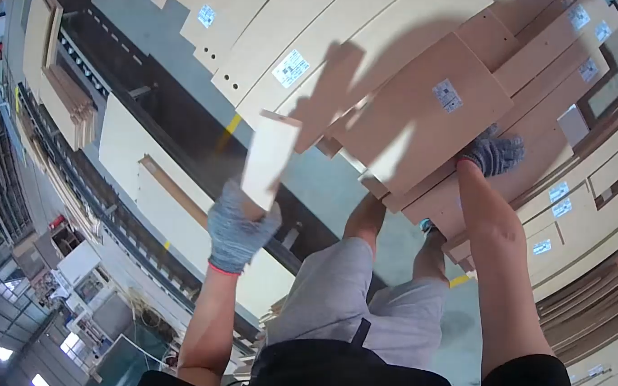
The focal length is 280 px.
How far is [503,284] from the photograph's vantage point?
0.837ft

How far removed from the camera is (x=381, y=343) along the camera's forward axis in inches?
20.38

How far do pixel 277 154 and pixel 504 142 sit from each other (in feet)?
1.630

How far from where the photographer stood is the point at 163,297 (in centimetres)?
210.9

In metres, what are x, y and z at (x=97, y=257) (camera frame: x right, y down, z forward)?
(-3.024, 0.862, 3.039)

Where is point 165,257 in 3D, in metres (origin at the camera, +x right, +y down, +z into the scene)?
(-1.331, 0.583, 2.283)

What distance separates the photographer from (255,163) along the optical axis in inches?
13.94

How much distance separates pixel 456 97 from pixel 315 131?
284 millimetres

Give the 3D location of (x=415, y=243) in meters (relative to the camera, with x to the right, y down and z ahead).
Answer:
(0.523, 0.245, 1.281)

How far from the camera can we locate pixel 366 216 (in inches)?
36.82

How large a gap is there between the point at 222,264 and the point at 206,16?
19.85 inches

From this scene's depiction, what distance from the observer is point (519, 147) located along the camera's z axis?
1.616 feet

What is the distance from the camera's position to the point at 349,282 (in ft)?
2.042

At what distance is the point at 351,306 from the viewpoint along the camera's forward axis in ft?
1.918

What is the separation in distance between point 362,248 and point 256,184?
45.7 cm

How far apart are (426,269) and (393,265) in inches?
19.46

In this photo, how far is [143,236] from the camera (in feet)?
7.706
